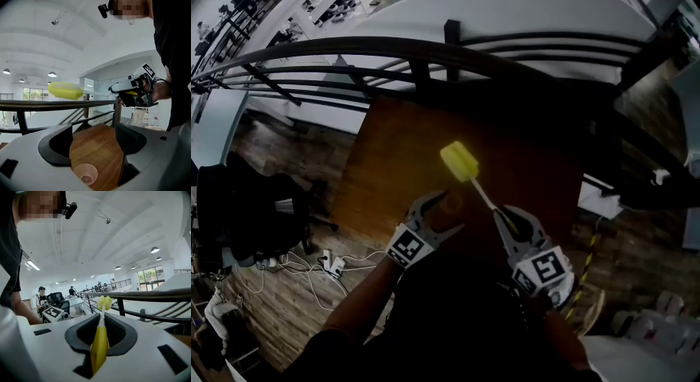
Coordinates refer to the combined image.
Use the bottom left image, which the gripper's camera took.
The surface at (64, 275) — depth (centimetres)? 450.7 centimetres.
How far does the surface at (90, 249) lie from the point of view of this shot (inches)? 137.9 inches.
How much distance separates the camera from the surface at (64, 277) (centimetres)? 458.4 centimetres.
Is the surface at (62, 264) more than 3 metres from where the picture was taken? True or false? True.
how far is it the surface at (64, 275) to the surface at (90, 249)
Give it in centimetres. 293.3 centimetres.
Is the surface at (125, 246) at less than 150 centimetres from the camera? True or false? False.
